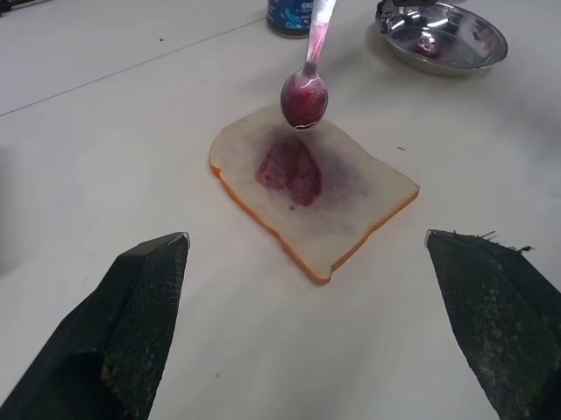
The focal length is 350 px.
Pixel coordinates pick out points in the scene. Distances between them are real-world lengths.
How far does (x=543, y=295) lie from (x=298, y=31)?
357 mm

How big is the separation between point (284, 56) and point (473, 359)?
32.9cm

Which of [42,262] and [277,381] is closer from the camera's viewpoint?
[277,381]

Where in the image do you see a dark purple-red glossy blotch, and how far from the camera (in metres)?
(290, 171), 0.241 metres

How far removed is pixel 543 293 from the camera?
2.54 inches

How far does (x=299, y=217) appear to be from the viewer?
0.220m

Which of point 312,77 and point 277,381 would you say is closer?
point 277,381

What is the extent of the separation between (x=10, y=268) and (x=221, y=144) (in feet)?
0.486

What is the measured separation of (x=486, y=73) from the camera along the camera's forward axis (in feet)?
1.189

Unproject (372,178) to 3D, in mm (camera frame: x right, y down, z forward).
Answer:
(65, -24, 243)

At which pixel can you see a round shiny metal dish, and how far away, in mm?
(443,34), 392 mm

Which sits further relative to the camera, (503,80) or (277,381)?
(503,80)

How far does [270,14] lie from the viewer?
0.352 m

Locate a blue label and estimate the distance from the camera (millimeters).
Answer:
(290, 17), 342 millimeters

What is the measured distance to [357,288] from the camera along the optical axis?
0.204m

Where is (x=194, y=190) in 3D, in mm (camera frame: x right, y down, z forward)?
(-59, -16, 236)

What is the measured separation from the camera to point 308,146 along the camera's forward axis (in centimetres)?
25.5

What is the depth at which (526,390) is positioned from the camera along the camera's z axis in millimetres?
63

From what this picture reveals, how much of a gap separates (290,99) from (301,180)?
0.177 ft

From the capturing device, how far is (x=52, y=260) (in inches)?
7.79
